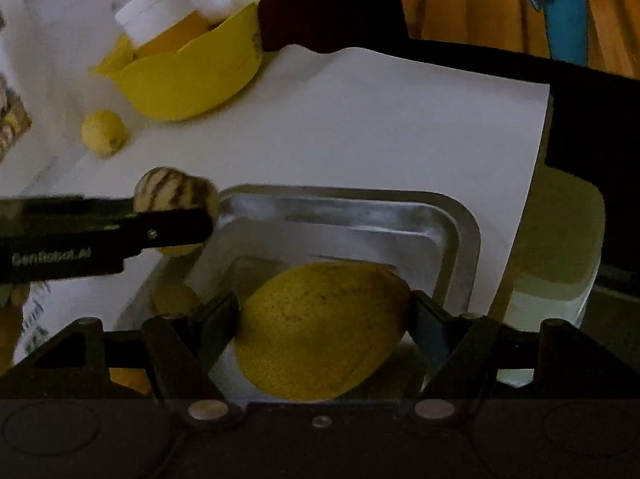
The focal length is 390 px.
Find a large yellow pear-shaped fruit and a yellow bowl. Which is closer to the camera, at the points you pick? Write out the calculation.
Large yellow pear-shaped fruit: pixel (318, 326), depth: about 11.4 cm
Yellow bowl: pixel (181, 84), depth: about 35.3 cm
Comparison: 11.4 < 35.3
Answer: large yellow pear-shaped fruit
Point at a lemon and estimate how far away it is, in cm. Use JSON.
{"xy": [104, 133], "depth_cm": 39.1}
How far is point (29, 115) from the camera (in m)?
0.351
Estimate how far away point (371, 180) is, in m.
0.275
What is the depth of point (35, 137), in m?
0.366
